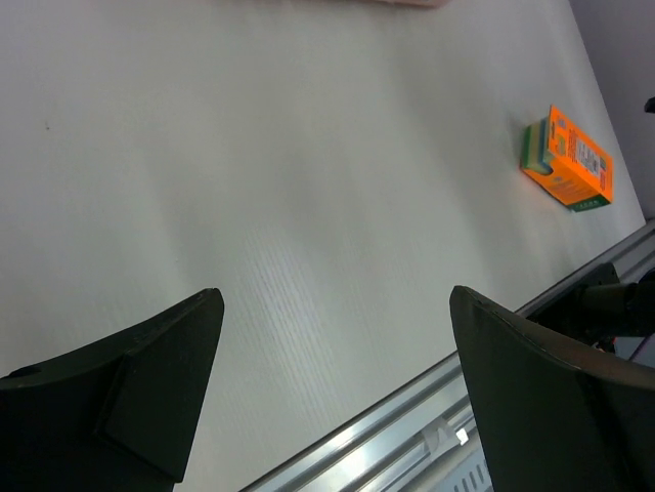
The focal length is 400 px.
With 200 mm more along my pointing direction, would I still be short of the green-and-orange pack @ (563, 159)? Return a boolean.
True
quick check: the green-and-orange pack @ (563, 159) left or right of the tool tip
Relative to the end effector, the green-and-orange pack @ (563, 159) falls on the right.
